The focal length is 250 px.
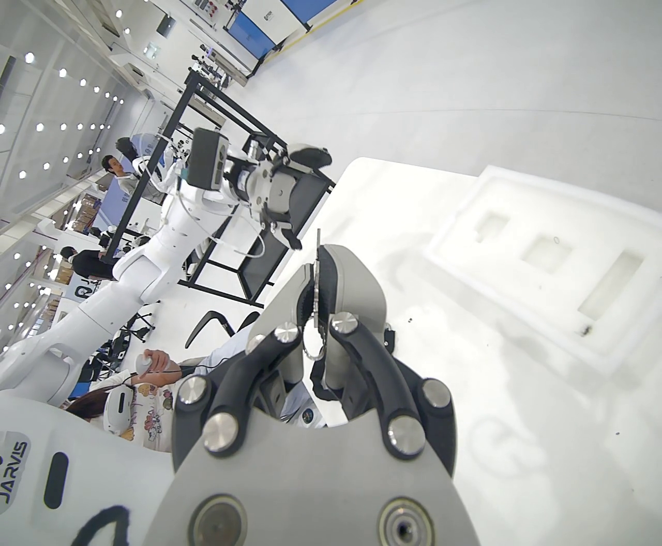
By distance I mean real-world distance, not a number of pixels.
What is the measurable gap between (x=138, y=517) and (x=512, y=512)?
0.513m

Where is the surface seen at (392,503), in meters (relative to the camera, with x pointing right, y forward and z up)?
(0.014, 0.047, -0.049)

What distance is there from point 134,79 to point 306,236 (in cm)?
724.4

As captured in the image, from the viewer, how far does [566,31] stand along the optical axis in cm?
103.6

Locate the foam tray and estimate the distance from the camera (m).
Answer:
(465, 222), 0.443 m

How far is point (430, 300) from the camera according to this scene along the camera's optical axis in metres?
0.471

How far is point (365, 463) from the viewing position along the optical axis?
5.3 centimetres

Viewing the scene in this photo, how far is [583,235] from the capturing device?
31.9 centimetres

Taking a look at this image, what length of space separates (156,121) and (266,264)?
20.719 feet

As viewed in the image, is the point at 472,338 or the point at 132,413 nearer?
the point at 472,338

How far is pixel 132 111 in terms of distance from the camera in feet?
17.695

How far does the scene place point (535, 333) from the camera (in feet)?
1.129

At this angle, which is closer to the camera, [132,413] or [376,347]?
[376,347]

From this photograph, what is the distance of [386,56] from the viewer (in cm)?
209.5

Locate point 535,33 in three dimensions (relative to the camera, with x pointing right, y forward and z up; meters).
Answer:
(1.133, 1.152, 1.215)

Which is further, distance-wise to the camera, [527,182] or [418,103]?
[418,103]

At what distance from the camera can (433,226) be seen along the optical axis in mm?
523

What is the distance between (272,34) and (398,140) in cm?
446.1

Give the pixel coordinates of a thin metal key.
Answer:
[316,245]
